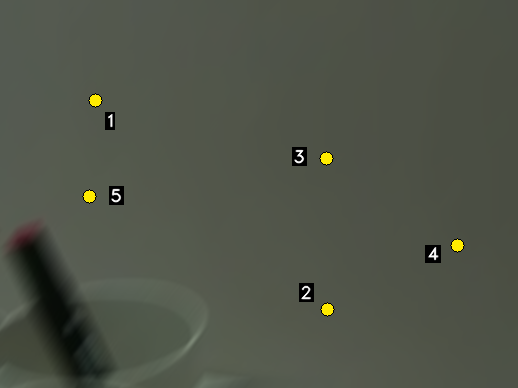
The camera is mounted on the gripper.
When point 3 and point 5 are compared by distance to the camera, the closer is point 3.
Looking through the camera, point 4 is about 40.2 centimeters away.
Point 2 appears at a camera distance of 44.6 centimeters.
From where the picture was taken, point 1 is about 45.7 centimeters away.
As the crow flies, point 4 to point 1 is 23.1 centimeters.
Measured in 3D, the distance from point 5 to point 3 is 15.9 centimeters.
